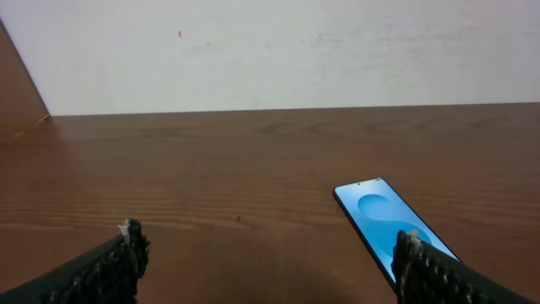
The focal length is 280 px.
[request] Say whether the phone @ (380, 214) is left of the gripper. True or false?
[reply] False.
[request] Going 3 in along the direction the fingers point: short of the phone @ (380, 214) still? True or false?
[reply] True.
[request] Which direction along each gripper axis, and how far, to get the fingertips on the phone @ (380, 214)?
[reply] 5.0 in to the right, then 5.3 in down, then 7.3 in forward.
